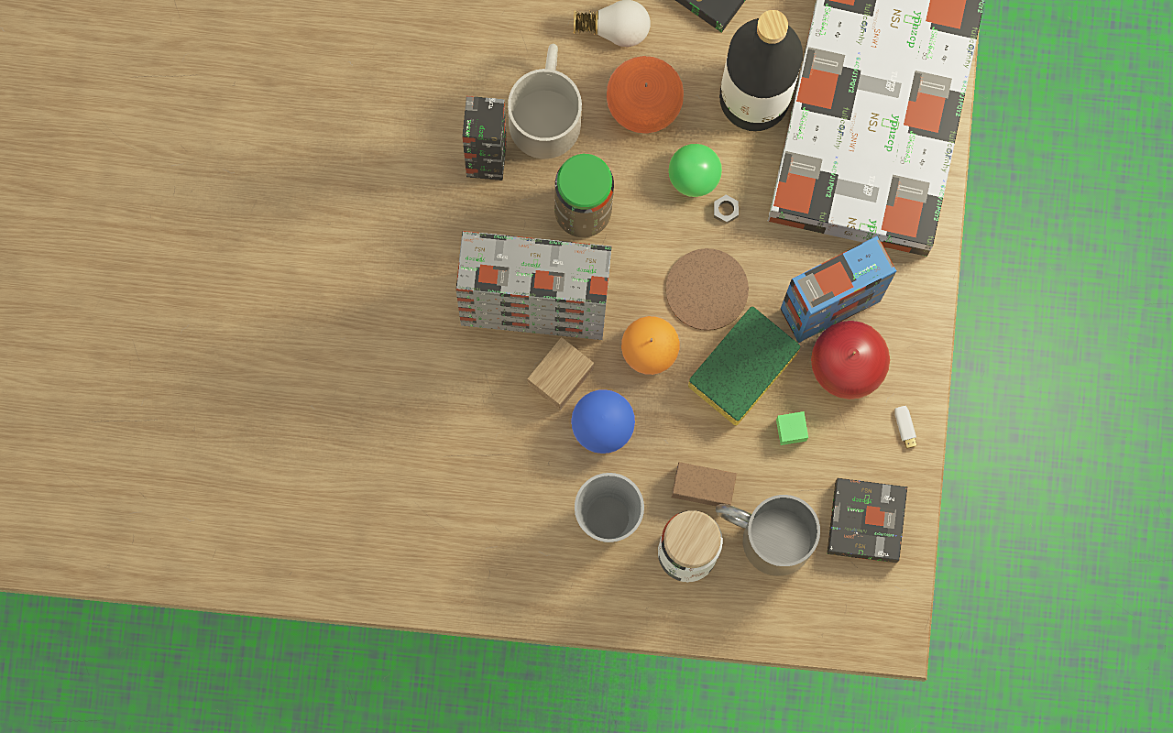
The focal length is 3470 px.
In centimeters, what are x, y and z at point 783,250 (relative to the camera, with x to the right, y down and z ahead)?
(21.1, -12.4, 369.9)

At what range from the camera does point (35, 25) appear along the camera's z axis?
3729mm

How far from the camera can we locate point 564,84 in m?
3.669

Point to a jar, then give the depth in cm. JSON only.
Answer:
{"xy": [689, 546], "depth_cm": 351.1}

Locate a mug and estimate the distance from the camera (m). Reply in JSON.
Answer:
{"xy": [544, 111], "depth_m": 3.716}

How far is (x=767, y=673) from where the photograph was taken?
4487 mm

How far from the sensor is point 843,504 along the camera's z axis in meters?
3.627

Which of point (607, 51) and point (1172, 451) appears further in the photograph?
point (1172, 451)

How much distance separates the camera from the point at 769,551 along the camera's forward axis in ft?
11.953

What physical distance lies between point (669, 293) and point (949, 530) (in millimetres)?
963

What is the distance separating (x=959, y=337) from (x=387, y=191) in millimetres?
1118

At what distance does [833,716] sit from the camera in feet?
14.694

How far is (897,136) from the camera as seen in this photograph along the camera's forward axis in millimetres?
3661

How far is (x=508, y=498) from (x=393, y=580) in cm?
14.8

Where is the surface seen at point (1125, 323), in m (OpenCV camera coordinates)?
(0.710, -0.056, 4.566)

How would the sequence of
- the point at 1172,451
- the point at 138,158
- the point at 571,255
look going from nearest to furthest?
the point at 571,255, the point at 138,158, the point at 1172,451

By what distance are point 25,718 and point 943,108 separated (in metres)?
1.541

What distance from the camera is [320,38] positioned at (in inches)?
146.88

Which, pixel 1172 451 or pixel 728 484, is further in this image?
pixel 1172 451
